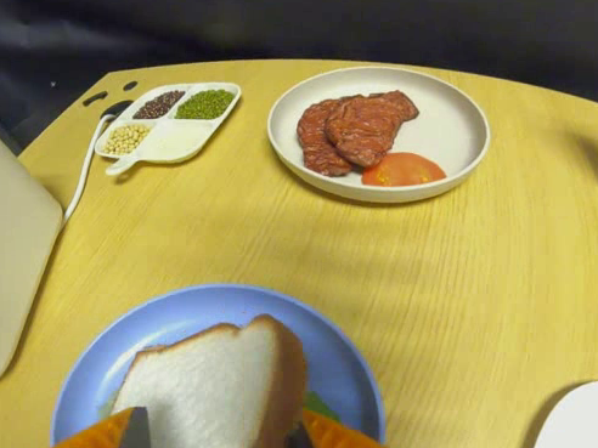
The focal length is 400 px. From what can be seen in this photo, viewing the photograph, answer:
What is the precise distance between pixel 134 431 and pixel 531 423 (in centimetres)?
21.8

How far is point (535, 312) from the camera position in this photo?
23.0cm

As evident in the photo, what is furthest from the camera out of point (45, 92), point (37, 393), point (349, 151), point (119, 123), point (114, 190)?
point (45, 92)

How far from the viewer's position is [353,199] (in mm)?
324

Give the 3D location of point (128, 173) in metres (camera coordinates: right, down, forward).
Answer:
(-0.182, -0.067, 0.403)

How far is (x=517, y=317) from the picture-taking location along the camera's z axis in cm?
23.0

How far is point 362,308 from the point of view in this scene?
0.253 meters

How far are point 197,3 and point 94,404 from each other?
1.969ft

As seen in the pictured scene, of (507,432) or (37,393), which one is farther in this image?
(37,393)

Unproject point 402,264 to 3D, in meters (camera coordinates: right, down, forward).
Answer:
(0.074, 0.031, 0.274)

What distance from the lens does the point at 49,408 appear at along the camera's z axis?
0.714 ft

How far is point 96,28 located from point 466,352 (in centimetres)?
77.1

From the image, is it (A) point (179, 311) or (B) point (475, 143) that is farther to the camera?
(B) point (475, 143)

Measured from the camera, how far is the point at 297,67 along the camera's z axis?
514 millimetres

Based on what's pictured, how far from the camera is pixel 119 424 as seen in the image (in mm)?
113

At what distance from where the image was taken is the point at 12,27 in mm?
577

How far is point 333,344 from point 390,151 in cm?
21.4

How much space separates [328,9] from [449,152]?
0.300 m

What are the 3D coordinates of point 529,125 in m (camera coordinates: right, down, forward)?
(0.252, -0.124, 0.365)

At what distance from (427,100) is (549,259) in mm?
227

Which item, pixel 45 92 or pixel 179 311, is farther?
pixel 45 92

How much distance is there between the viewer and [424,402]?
0.666ft

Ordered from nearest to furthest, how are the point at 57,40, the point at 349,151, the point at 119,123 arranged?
the point at 349,151 < the point at 119,123 < the point at 57,40
